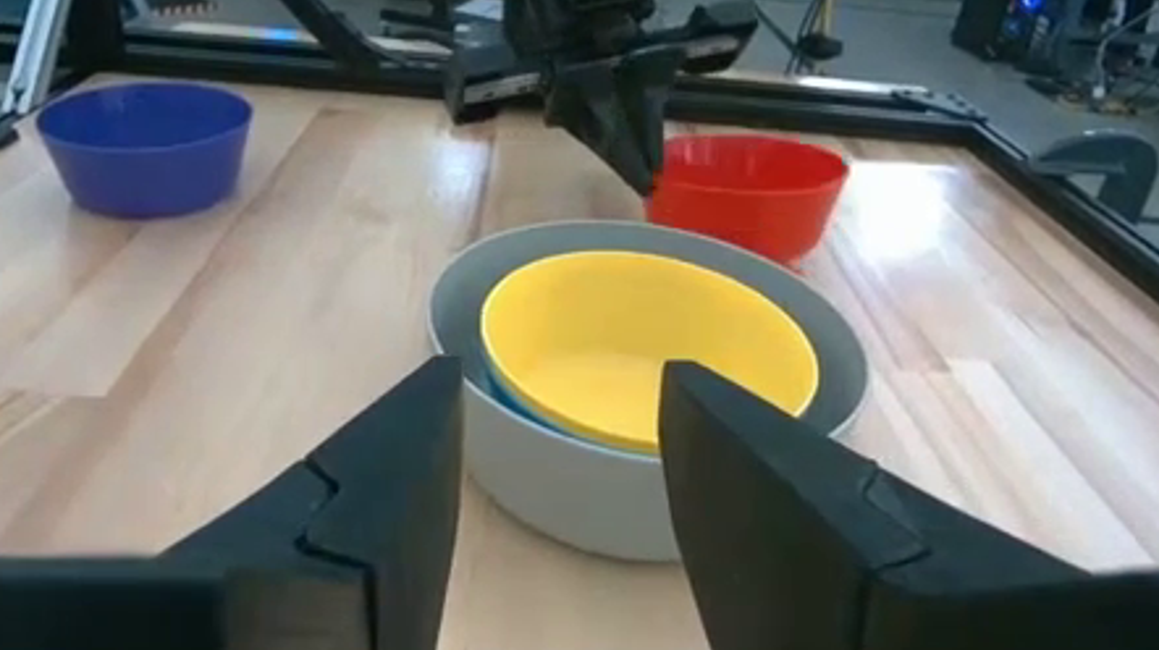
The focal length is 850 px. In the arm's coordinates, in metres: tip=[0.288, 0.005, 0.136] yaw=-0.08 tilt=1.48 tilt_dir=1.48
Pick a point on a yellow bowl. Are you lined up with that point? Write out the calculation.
Yellow bowl: at (643, 349)
Spot straight below the gripper: below the picture
Error right in the picture ≈ 0.061 m
Error up in the picture ≈ 0.213 m
Picture right, in the arm's axes = (cos(yaw), sin(yaw)) = (cos(-0.08), sin(-0.08)) = (0.997, -0.080)
Picture up, in the arm's axes = (-sin(yaw), cos(yaw)) = (0.080, 0.997)
Move = error right * picture right + error up * picture up = 0.061 * (0.997, -0.080) + 0.213 * (0.080, 0.997) = (0.078, 0.207) m
New position = tip + move = (0.288, 0.005) + (0.078, 0.207) = (0.366, 0.212) m
Distance to move = sqrt(0.078^2 + 0.207^2) = 0.221 m
Lined up (within 0.02 m)? 0.221 >= 0.02, so no
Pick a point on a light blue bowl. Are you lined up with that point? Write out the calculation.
Light blue bowl: at (520, 404)
Spot straight below the gripper: below the picture
Error right in the picture ≈ 0.005 m
Error up in the picture ≈ 0.131 m
Picture right, in the arm's axes = (cos(yaw), sin(yaw)) = (cos(-0.08), sin(-0.08)) = (0.997, -0.080)
Picture up, in the arm's axes = (-sin(yaw), cos(yaw)) = (0.080, 0.997)
Move = error right * picture right + error up * picture up = 0.005 * (0.997, -0.080) + 0.131 * (0.080, 0.997) = (0.015, 0.130) m
New position = tip + move = (0.288, 0.005) + (0.015, 0.130) = (0.303, 0.135) m
Distance to move = sqrt(0.015^2 + 0.130^2) = 0.131 m
Lined up (within 0.02 m)? 0.131 >= 0.02, so no
